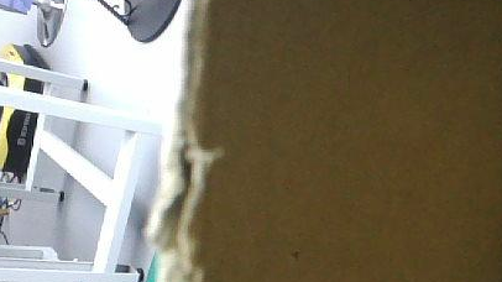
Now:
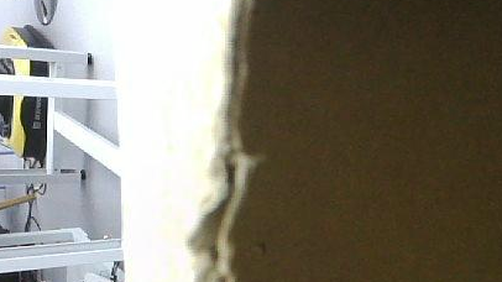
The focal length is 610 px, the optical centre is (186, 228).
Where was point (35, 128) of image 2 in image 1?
[19, 144]
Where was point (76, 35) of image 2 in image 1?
[74, 60]
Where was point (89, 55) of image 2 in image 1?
[85, 81]
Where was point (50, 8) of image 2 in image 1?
[52, 31]
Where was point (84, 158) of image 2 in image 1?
[66, 180]
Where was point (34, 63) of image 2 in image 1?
[29, 81]
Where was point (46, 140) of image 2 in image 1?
[29, 157]
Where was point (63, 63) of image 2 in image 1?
[58, 85]
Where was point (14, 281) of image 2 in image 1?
out of view
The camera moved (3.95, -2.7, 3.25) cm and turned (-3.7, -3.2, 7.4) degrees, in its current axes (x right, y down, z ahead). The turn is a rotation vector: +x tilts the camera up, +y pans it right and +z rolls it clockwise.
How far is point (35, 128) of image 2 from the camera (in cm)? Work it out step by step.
In image 1: (19, 144)
Lens distortion: small
Without the rotation = (19, 144) rotated by (3.7, 3.2, -7.4) degrees = (42, 125)
Parallax in x = 42 − 35 = 7 px, too small to triangulate
Depth ≈ 371.9 cm
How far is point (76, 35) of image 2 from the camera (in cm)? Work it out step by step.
In image 1: (74, 60)
Lens distortion: small
Without the rotation = (74, 60) rotated by (3.7, 3.2, -7.4) degrees = (84, 33)
Parallax in x = 84 − 76 = 8 px, too small to triangulate
Depth ≈ 344.4 cm
